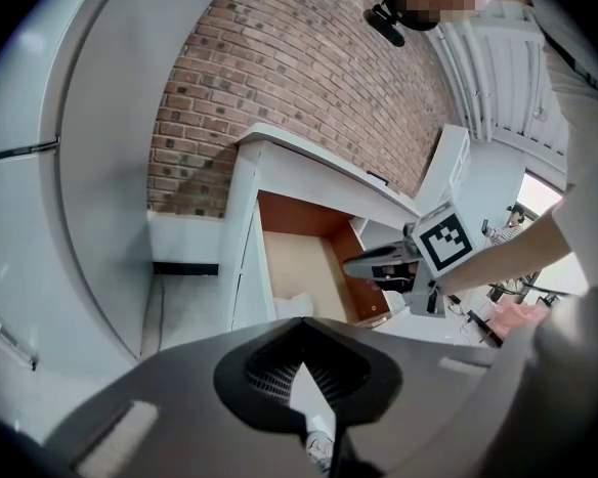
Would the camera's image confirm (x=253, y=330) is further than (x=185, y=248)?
No

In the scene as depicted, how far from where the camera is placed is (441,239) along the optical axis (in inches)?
5.60

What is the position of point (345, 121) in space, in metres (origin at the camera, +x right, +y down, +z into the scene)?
(0.270, -0.702, 0.777)

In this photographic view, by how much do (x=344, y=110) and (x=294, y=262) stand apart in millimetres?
924

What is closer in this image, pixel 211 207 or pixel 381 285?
pixel 381 285

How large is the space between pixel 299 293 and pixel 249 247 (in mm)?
159

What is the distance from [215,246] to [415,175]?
1940 mm

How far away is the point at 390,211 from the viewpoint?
445 millimetres

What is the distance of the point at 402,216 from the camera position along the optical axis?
49.7 centimetres

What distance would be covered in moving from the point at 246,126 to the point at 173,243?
663mm

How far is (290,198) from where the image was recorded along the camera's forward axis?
32.7cm

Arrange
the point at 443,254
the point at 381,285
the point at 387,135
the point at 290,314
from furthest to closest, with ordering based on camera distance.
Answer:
the point at 387,135 > the point at 290,314 > the point at 381,285 > the point at 443,254

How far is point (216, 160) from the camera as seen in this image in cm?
62.1

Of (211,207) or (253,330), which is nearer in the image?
(253,330)

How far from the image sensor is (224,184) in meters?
0.695

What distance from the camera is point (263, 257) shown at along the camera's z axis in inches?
9.05

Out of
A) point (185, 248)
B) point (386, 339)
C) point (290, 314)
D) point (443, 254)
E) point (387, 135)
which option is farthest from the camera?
point (387, 135)

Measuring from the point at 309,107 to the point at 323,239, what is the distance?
2.281ft

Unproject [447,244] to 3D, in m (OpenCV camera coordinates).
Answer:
(0.173, 0.004, 0.138)

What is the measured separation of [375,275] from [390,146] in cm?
128.7

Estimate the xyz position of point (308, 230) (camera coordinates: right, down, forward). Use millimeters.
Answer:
(28, -24, 448)

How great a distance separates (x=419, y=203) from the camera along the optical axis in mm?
1412

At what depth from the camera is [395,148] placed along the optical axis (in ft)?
3.487
